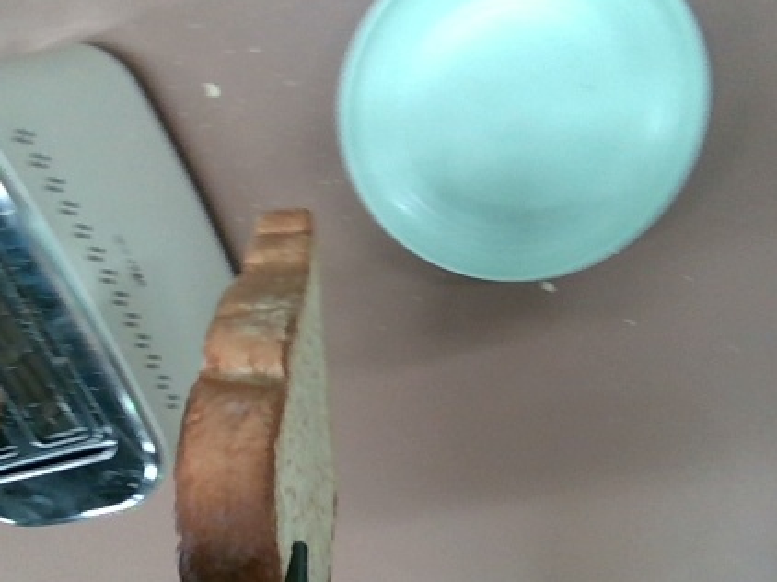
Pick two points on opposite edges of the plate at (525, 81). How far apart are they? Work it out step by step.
Real size ≈ 20.0 cm
Opposite edges: (337, 102), (709, 102)
Size in pixels = 709 − 337 = 372 px
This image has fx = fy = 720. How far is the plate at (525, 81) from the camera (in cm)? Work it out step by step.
Depth = focal length × real size ÷ size in pixels = 720 × 20.0 ÷ 372 = 38.7 cm
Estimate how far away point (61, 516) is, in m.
0.416
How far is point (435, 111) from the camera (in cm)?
42.5
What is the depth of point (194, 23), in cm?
44.4
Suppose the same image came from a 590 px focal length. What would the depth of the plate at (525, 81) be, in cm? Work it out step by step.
Depth = focal length × real size ÷ size in pixels = 590 × 20.0 ÷ 372 = 31.7 cm
